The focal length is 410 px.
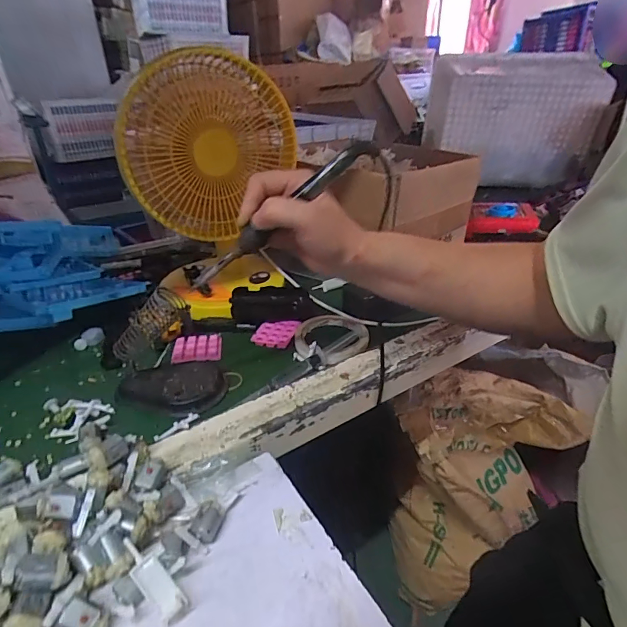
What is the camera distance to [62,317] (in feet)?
1.764

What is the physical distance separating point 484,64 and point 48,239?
49.02 inches

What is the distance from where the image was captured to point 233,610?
0.897 ft

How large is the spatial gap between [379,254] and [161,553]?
285 millimetres

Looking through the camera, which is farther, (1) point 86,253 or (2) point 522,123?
(2) point 522,123

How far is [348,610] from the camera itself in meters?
0.271

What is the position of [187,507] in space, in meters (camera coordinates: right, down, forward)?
(-0.103, 0.158, 0.336)

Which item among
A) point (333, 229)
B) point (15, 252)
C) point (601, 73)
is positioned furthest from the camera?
point (601, 73)

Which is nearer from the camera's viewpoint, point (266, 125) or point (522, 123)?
point (266, 125)

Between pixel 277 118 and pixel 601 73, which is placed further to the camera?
pixel 601 73

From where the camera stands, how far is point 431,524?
876mm

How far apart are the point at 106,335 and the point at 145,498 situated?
0.297 m

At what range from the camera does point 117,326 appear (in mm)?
562

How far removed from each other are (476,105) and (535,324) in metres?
0.887

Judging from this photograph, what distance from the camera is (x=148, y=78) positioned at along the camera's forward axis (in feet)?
1.437

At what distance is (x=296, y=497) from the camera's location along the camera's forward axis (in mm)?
340

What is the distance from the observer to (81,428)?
15.82 inches

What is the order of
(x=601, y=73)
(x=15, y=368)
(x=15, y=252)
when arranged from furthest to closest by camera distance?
1. (x=601, y=73)
2. (x=15, y=252)
3. (x=15, y=368)

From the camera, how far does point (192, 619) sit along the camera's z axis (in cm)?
26.9

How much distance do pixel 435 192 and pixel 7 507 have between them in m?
0.605

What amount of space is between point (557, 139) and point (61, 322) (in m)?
1.247

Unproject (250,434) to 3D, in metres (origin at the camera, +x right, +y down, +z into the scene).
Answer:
(-0.059, 0.114, 0.387)

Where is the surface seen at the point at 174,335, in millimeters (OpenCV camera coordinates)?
(-178, 28, 526)
